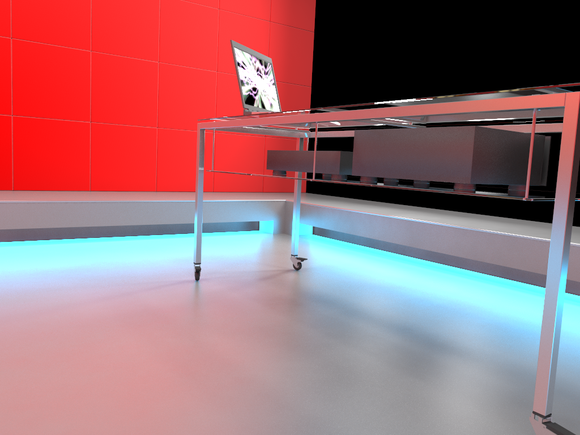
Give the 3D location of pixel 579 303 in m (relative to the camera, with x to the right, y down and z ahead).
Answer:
(1.21, 0.36, 2.10)

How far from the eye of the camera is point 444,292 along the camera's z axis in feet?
7.16

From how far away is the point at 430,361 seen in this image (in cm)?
139

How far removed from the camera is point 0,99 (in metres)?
3.29

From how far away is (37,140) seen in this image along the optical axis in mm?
3443

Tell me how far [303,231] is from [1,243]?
1951 millimetres

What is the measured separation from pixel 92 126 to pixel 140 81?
19.9 inches

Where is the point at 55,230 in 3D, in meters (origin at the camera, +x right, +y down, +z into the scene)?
(-1.41, 0.08, 3.02)

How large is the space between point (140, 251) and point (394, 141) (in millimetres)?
1791

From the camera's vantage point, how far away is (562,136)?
0.91 meters

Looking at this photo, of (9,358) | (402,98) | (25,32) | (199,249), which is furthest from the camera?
(402,98)

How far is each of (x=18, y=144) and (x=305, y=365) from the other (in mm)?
2920

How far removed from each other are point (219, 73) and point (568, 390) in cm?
359

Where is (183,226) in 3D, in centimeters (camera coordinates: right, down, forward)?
(-74, 6, 350)

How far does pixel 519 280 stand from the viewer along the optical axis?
248cm

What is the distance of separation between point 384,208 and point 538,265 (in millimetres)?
1369

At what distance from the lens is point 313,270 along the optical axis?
250 centimetres

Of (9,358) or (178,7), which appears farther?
(178,7)

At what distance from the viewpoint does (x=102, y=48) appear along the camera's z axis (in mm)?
3620

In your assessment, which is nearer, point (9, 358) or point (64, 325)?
point (9, 358)

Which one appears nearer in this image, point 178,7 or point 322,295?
point 322,295

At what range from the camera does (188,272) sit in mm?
2320

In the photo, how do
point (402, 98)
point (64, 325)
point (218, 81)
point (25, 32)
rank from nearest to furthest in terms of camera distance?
1. point (64, 325)
2. point (25, 32)
3. point (402, 98)
4. point (218, 81)
